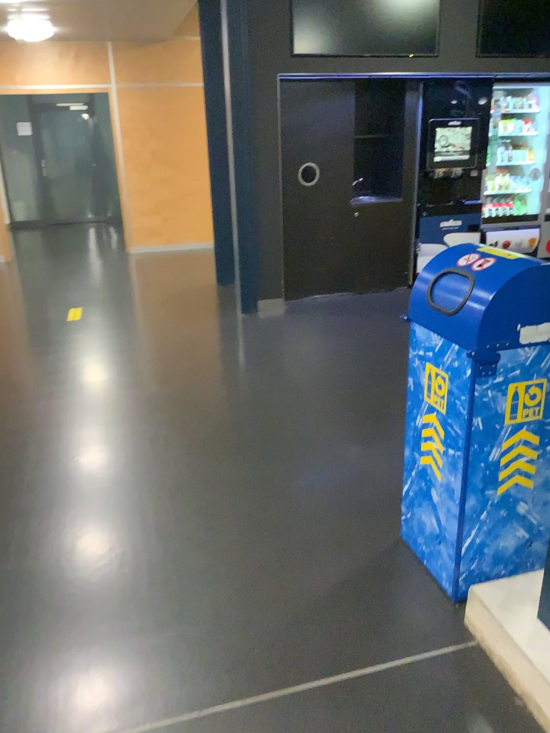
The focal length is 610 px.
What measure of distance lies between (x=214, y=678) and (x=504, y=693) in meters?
0.78

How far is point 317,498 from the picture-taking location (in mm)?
2551

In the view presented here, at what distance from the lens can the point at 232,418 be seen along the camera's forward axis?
3295mm

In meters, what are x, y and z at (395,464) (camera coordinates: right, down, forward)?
(0.55, 0.48, 2.79)

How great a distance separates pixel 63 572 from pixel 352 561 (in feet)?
3.35

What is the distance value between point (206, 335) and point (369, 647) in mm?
3113

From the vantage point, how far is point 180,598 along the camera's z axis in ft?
6.60

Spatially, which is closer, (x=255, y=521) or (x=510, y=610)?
(x=510, y=610)

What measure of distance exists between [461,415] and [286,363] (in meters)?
2.25

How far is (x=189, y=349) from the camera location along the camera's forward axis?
170 inches

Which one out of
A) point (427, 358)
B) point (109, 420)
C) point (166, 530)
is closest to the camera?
point (427, 358)

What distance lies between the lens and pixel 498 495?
187cm

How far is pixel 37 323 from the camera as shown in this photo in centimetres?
495

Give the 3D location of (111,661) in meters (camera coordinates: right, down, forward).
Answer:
(-0.47, 0.88, 1.77)

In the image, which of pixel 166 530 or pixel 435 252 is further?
pixel 166 530

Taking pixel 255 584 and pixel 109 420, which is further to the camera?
pixel 109 420

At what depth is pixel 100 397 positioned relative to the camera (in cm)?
358

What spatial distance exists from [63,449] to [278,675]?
1719 millimetres

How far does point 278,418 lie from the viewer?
327 centimetres

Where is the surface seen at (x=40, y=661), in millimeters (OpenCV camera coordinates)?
(-682, 884, 1785)

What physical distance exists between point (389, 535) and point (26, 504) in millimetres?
1499

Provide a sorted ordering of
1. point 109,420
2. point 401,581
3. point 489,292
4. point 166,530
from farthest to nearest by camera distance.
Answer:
point 109,420
point 166,530
point 401,581
point 489,292

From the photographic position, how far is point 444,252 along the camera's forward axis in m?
1.93
